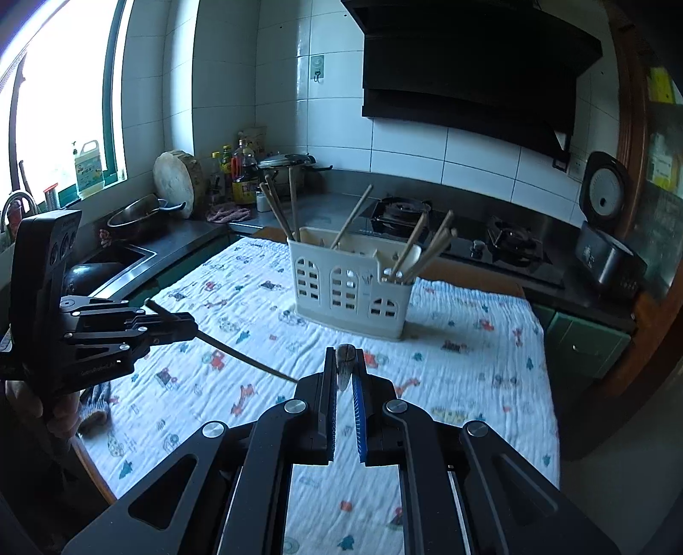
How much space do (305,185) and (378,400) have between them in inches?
51.17

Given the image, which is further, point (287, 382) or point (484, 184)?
point (484, 184)

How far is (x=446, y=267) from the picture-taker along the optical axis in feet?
2.10

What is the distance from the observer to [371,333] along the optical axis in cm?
41.9

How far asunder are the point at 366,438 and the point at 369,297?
12.45 inches

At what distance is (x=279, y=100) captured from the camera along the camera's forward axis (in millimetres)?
1060

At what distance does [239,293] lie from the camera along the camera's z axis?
51.1 cm

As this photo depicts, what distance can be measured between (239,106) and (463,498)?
4.882ft

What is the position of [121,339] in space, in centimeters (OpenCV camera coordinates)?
(-13.9, 3.1, 12.2)

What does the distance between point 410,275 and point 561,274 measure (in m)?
0.75

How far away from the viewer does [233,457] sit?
6.2 cm

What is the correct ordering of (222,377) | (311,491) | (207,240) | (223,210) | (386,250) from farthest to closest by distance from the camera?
1. (223,210)
2. (207,240)
3. (386,250)
4. (222,377)
5. (311,491)

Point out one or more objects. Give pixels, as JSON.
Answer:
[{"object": "dark chopstick", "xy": [238, 354]}]

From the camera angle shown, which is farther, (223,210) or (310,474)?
(223,210)

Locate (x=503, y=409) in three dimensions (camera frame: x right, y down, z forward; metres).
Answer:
(0.232, 0.169, 0.294)

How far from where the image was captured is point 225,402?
306mm

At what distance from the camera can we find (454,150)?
0.93 metres

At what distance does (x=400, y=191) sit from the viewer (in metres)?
1.09
